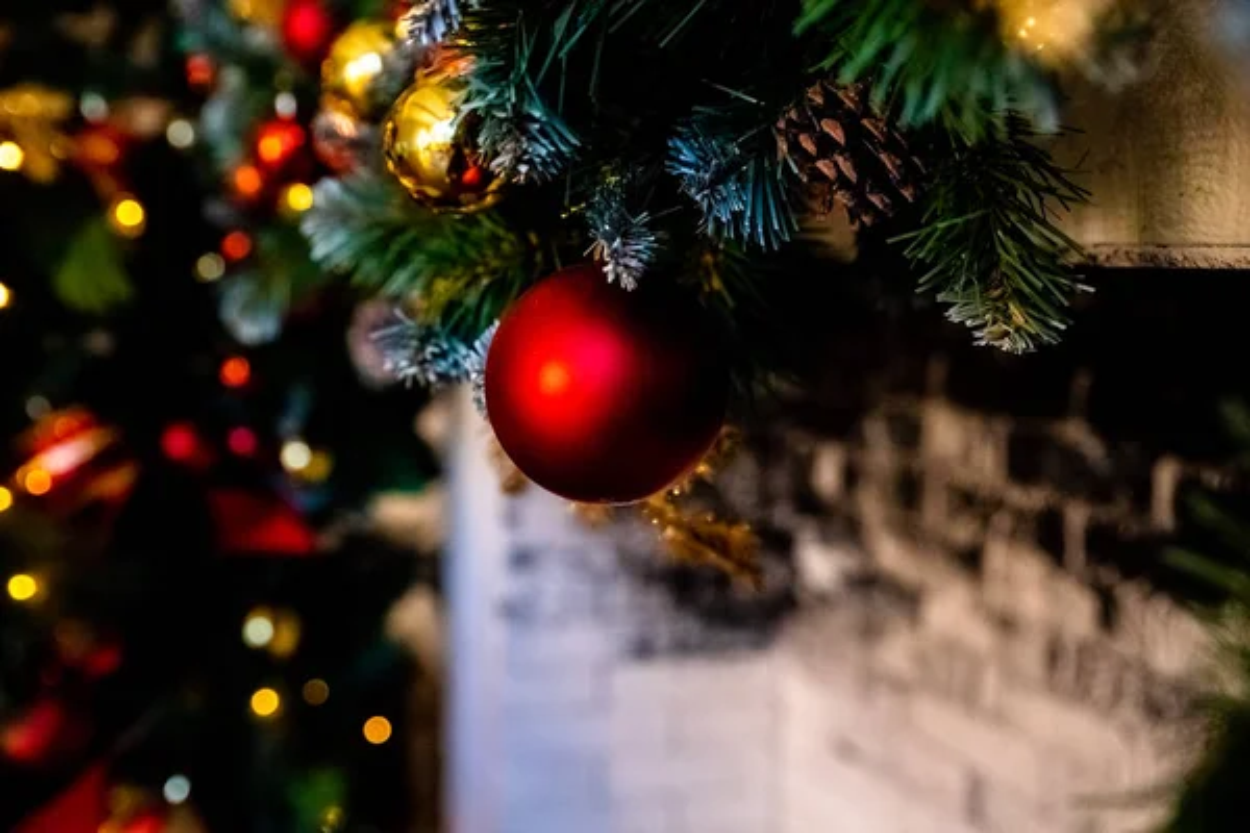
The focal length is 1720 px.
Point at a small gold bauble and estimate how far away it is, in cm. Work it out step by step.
Location: (438, 148)
Edge pixels: (411, 86), (465, 211)
Size in pixels = sqrt((465 - 411)^2 + (211 - 86)^2) = 136 px
Actual size: about 4.5 cm
Depth = focal length * actual size / size in pixels = 1720 * 4.5 / 136 = 56.9 cm
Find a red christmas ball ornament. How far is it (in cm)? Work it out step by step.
Location: (605, 386)
Edge pixels: (488, 355), (721, 421)
Size in pixels = sqrt((721 - 488)^2 + (421 - 355)^2) = 242 px
Actual size: about 7.3 cm
Depth = focal length * actual size / size in pixels = 1720 * 7.3 / 242 = 51.9 cm
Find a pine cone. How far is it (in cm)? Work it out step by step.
Location: (848, 153)
Edge pixels: (798, 103), (901, 205)
Size in pixels = sqrt((901 - 798)^2 + (205 - 103)^2) = 145 px
Actual size: about 4.2 cm
Depth = focal length * actual size / size in pixels = 1720 * 4.2 / 145 = 49.8 cm
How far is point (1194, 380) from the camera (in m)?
0.793
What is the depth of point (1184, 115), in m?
0.541
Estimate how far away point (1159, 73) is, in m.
0.547
